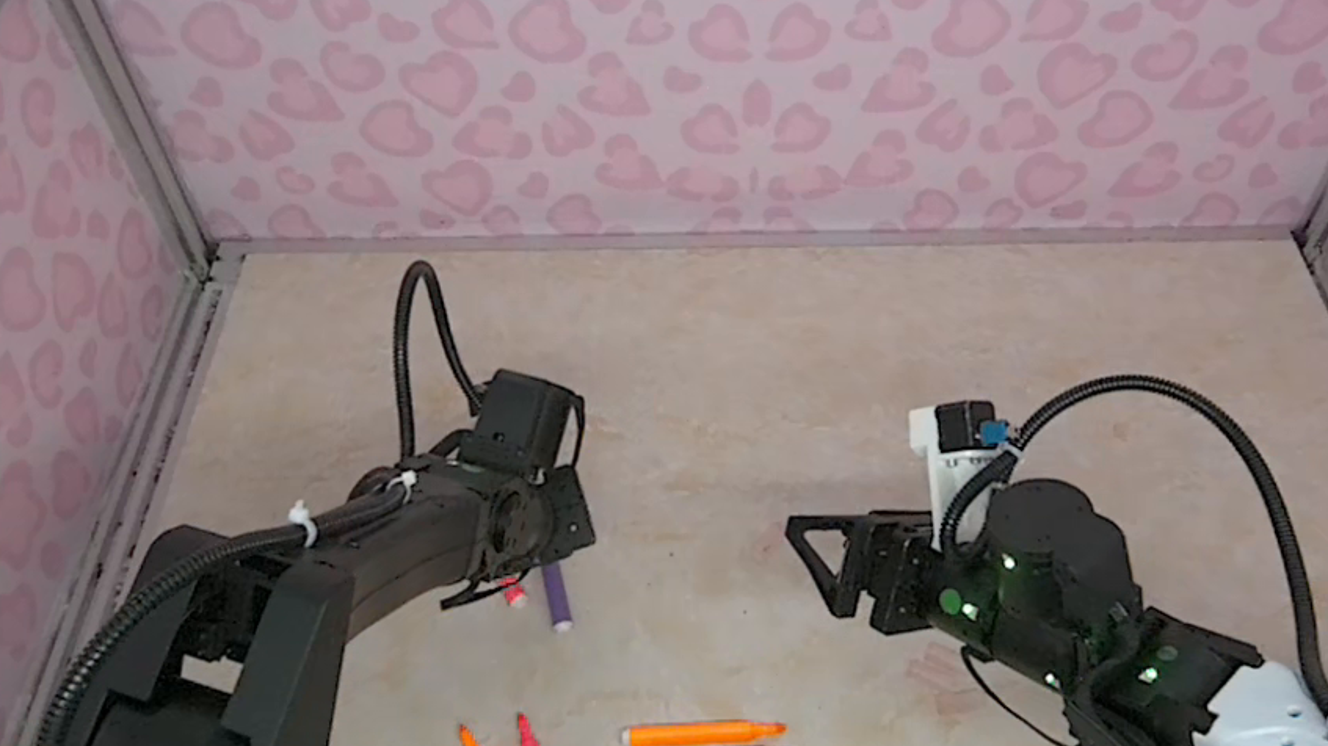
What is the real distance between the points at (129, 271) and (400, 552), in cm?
70.0
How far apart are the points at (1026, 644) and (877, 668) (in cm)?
28.8
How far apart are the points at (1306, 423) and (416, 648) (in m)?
0.82
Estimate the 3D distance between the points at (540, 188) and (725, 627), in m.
0.51
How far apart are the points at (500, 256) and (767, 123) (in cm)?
31.1
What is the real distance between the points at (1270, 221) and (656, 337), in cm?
67.9
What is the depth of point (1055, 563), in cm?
61.1
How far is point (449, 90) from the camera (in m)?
1.12
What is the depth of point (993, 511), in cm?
64.0
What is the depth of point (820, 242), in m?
1.24
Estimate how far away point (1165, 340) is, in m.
1.16
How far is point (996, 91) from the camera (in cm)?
113.6
